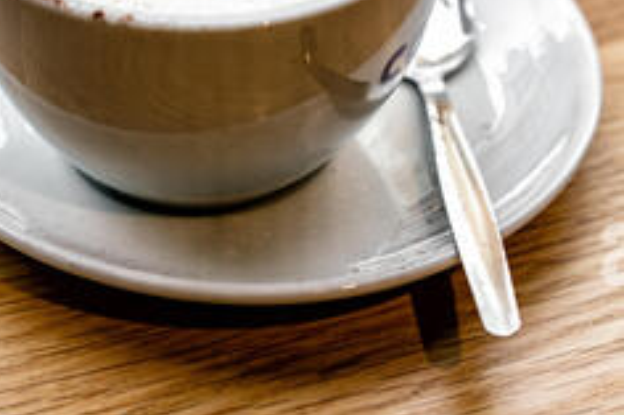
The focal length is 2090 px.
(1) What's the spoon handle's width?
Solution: 0.4 inches
